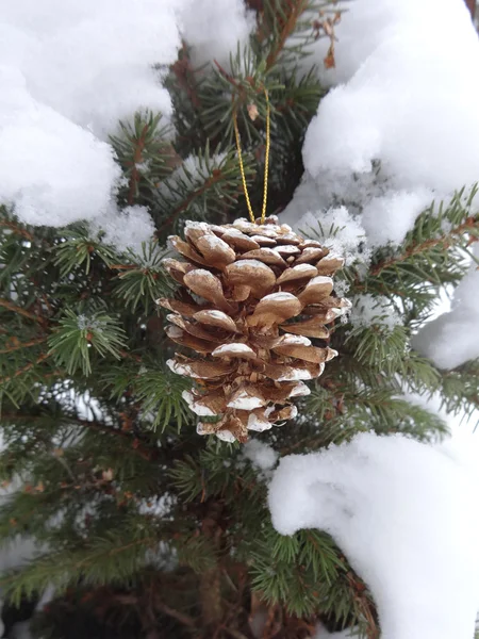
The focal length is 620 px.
What depth would a depth sensor at the camera report for the spruce branch at <135, 164>? (Unit: centimetres)
The spruce branch at <135, 164> appears at a camera distance of 20.8 cm.
How far is the pine cone ornament from me, looking through this camera? (Unit: centimetres)
Along the camera's viewing axis, the pine cone ornament is 18.3 cm out.
Compute the norm of the vector from pixel <434, 98> to the spruce branch at <135, 164>. (Unit: centimetres)
The 3D distance between pixel <434, 98> and the spruce branch at <135, 164> comes to 10.4 cm.
What depth does the camera see pixel <434, 98> at? (Unit: centimetres)
The camera's distance to pixel <434, 98> comes out to 21.1 cm.
